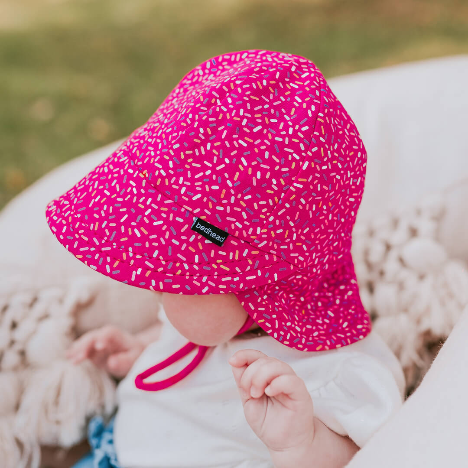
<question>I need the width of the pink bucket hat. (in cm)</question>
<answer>19 cm</answer>
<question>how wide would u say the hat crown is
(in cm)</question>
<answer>16 cm</answer>
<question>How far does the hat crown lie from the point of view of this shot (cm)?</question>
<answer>54 cm</answer>
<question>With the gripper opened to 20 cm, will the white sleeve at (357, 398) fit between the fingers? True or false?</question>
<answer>true</answer>
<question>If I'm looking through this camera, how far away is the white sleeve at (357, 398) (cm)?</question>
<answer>61 cm</answer>
